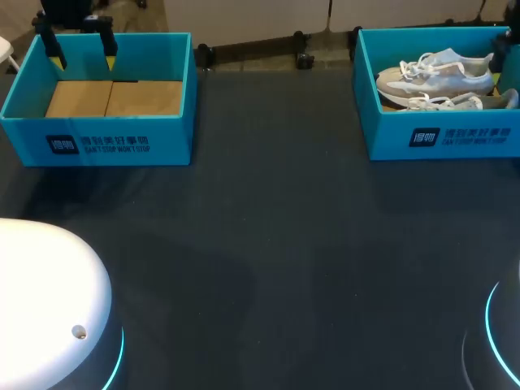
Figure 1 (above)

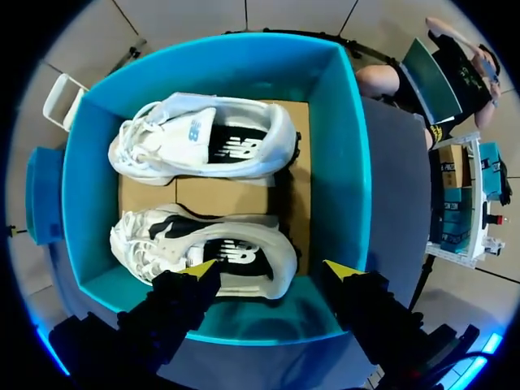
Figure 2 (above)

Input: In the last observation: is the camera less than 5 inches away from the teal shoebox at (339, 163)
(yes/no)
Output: no
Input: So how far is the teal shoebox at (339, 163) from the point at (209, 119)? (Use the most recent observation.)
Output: 5.4 inches
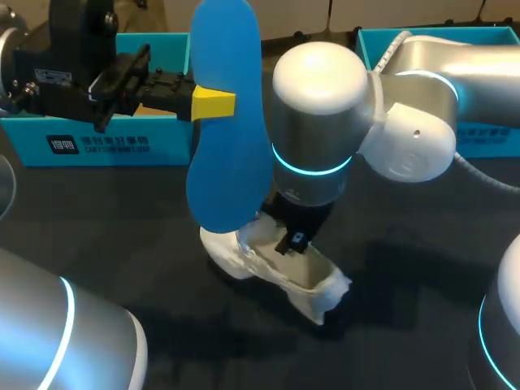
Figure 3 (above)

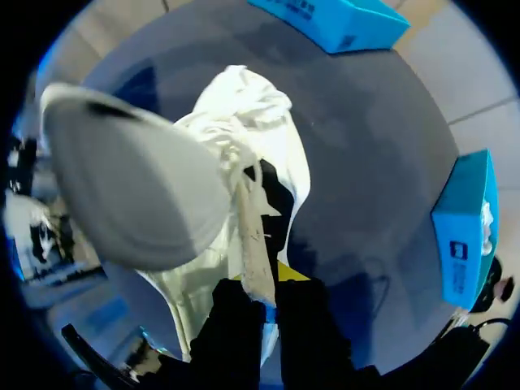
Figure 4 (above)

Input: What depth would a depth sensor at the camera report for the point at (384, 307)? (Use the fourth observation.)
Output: 9.4 inches
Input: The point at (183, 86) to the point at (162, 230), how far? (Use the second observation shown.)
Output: 7.6 inches
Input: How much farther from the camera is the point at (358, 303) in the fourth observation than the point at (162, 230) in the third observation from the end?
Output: 2.6 inches
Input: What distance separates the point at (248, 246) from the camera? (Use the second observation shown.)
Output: 7.9 inches
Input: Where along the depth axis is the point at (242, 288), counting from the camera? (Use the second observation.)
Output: 6.2 inches
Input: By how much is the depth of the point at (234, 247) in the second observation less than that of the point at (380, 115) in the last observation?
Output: 2.0 inches
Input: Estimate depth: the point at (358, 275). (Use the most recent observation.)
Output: 9.3 inches
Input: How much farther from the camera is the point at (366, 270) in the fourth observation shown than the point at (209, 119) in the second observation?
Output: 3.5 inches
